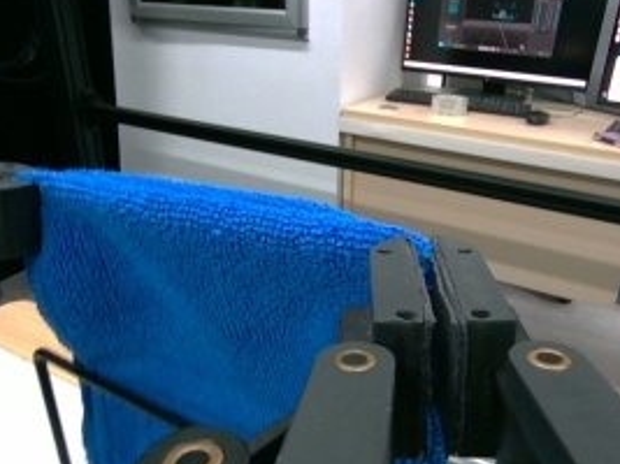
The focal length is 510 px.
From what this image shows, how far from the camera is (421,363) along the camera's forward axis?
7.5 cm

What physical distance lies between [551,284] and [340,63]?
2.710 feet

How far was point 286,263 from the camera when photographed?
0.123 m

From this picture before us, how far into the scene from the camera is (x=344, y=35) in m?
1.360

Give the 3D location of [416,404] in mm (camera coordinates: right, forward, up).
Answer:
(17, 77, -27)

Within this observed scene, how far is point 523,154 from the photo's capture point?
1.172 m

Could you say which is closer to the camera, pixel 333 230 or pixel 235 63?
pixel 333 230

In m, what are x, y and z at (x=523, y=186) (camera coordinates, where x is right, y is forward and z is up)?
(0.409, 0.923, 0.087)

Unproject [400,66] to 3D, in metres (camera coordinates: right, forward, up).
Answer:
(0.316, 1.730, 0.574)

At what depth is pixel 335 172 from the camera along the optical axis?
4.885 feet

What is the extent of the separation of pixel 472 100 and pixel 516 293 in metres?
0.833

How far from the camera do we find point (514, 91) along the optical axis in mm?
1624

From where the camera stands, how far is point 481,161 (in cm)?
124.0

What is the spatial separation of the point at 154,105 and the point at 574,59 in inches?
53.70

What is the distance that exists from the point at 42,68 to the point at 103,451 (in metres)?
1.633

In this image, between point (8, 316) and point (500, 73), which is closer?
point (8, 316)

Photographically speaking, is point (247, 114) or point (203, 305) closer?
point (203, 305)

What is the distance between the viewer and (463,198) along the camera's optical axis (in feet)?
4.408

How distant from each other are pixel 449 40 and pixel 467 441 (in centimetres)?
172.8

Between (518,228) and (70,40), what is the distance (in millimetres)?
1301

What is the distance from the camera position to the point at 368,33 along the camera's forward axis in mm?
1467

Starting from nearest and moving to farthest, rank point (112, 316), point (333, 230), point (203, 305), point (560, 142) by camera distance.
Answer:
point (333, 230), point (203, 305), point (112, 316), point (560, 142)

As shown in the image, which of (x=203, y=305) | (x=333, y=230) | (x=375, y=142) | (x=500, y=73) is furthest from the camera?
(x=500, y=73)
